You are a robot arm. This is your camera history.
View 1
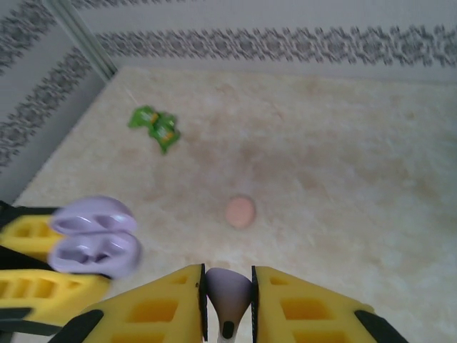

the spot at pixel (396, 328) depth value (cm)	32.7
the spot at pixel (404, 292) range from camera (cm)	34.3
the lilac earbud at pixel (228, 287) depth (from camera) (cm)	9.1
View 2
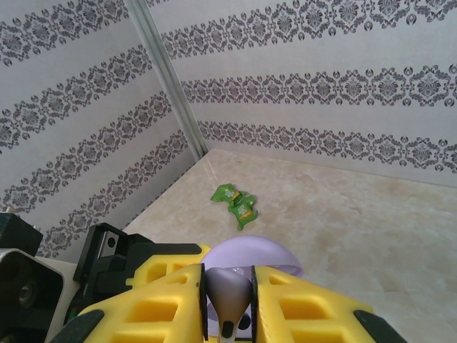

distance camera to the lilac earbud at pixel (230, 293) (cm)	8.9
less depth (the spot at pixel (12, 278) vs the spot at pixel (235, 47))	spot at pixel (12, 278)
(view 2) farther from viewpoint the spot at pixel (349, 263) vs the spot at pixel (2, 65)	spot at pixel (2, 65)
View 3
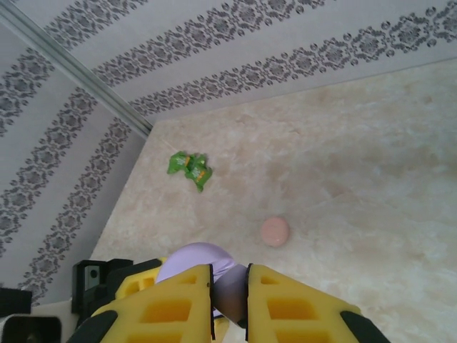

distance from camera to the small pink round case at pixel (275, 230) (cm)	46.0
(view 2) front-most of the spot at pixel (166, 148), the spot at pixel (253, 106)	spot at pixel (253, 106)
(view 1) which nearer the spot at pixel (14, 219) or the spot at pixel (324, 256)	spot at pixel (14, 219)
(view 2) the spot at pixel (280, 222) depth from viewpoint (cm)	59.6
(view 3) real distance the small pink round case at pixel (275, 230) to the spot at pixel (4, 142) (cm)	64.2
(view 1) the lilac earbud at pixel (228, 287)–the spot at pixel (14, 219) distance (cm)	15.8
